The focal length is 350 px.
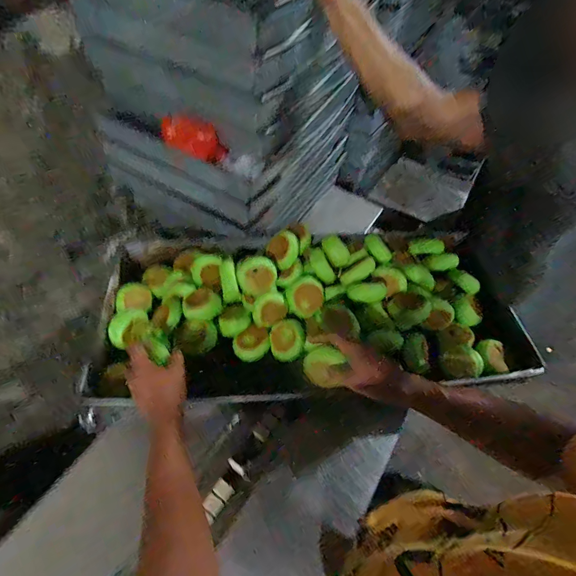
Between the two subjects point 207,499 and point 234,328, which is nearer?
point 207,499

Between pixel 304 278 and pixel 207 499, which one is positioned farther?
pixel 304 278

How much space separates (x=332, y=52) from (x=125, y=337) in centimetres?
70.9

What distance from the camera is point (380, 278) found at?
72.8 cm

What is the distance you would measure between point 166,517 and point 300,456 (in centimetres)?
25.6

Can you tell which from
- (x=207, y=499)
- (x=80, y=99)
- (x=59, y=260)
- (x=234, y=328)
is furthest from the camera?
(x=59, y=260)

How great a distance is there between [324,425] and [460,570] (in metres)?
0.40

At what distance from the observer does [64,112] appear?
30.92 inches

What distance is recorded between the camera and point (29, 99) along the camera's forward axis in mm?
736

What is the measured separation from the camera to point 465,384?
0.63 metres

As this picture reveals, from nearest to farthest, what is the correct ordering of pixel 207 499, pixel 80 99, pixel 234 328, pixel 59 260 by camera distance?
1. pixel 207 499
2. pixel 234 328
3. pixel 80 99
4. pixel 59 260

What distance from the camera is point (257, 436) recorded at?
66.1 centimetres

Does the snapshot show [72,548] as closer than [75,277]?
Yes

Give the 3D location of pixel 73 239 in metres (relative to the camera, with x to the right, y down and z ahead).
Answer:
(-0.554, -0.125, 0.902)

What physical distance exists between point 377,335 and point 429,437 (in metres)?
0.19

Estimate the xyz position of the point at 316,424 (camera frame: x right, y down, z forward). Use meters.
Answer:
(0.055, 0.258, 0.662)

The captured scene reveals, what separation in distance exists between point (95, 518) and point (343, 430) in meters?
0.51

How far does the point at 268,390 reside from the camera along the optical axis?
67.3 cm

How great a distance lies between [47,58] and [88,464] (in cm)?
83.5

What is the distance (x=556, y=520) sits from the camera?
0.779ft

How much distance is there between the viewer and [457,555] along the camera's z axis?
283 millimetres

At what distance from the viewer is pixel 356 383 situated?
520 millimetres

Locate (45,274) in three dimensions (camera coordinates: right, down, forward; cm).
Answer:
(-62.0, -3.4, 89.6)
